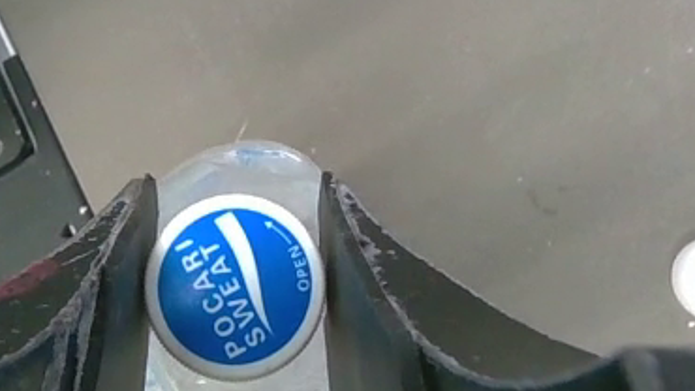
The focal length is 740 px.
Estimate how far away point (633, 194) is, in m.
0.293
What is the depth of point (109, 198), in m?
0.329
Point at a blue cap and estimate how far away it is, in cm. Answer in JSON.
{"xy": [233, 279], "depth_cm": 12.0}
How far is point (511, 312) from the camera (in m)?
0.291
